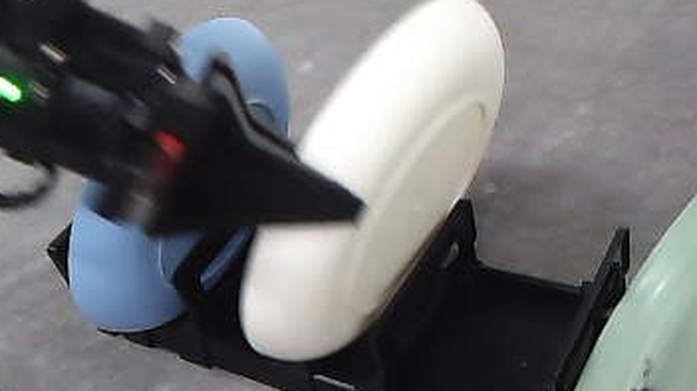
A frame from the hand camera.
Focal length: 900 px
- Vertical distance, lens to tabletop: 15.8in.
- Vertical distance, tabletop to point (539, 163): 0.0in.
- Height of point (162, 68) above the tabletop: 9.5in.
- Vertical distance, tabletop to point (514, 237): 0.0in.
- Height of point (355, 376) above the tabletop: 0.8in.
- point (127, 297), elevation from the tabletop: 3.3in.
